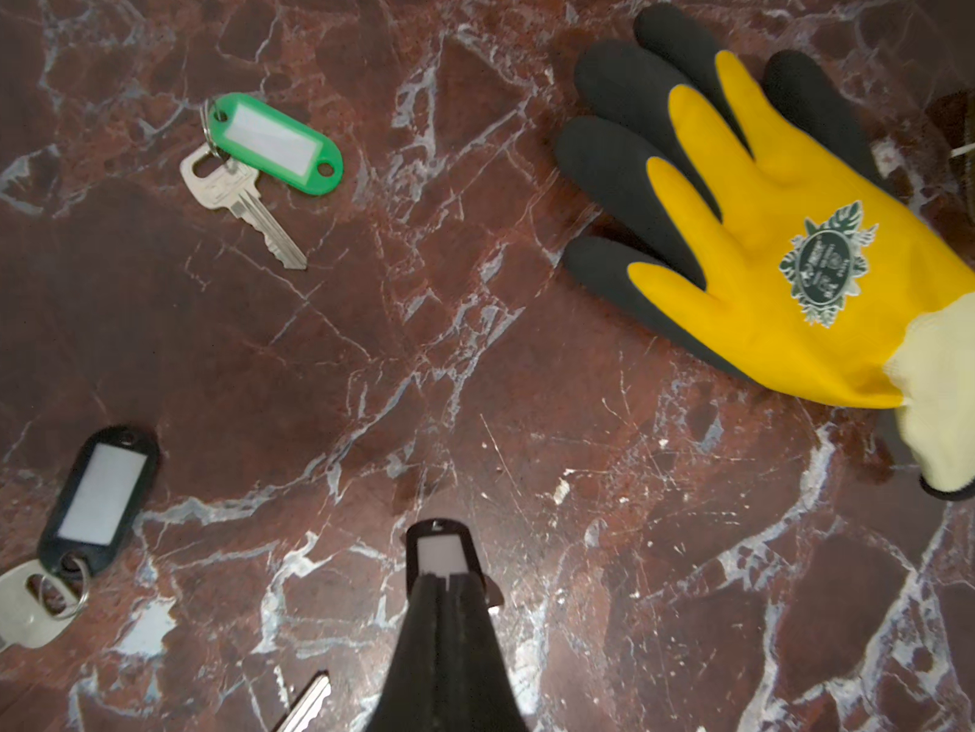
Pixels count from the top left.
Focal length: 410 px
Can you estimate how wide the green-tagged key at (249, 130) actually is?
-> 2.2 cm
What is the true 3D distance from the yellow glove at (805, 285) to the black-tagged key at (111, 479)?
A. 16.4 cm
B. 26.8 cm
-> B.
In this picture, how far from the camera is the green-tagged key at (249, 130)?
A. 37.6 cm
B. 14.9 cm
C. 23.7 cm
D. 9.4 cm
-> B.
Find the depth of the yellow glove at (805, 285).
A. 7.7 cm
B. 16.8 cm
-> B.
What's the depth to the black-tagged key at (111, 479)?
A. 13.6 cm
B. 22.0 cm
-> A.
